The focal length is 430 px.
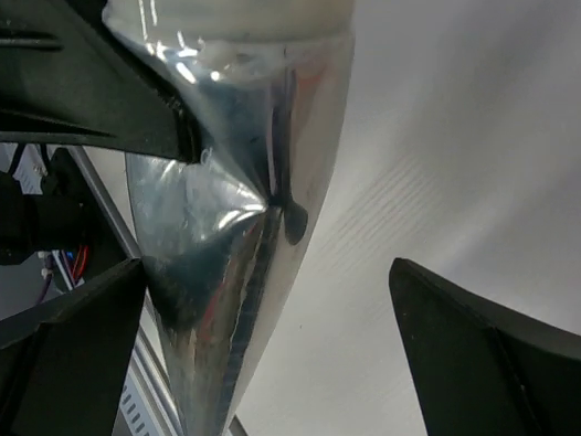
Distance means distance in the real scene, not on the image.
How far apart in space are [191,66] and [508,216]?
8.82 inches

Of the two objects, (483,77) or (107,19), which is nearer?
(107,19)

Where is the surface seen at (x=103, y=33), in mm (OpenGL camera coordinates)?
(-38, 37, -85)

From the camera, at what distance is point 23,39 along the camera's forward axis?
0.090 meters

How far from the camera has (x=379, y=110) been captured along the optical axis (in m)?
0.296

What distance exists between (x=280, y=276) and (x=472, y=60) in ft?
0.729

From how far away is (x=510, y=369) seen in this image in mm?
78

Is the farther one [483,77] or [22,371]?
[483,77]

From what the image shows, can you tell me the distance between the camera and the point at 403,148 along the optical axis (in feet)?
0.940

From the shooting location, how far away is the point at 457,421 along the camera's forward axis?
3.94 inches

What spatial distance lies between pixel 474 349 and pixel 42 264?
0.582 metres

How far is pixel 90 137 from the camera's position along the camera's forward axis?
0.319 feet

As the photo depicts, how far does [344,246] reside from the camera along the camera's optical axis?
1.021 ft

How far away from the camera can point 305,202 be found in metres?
0.100

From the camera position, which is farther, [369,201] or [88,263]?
[88,263]

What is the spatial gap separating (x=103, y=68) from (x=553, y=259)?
24.5 centimetres

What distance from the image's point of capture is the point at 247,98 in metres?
0.086

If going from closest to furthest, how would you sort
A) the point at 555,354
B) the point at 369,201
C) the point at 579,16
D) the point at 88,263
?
the point at 555,354, the point at 579,16, the point at 369,201, the point at 88,263

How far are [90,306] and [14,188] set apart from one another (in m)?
0.379

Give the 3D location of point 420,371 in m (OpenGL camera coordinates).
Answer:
(0.037, -0.044, -0.125)

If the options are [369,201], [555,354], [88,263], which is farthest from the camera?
[88,263]

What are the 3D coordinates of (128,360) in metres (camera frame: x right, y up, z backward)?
(-0.049, -0.043, -0.130)

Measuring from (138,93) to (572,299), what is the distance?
246 millimetres
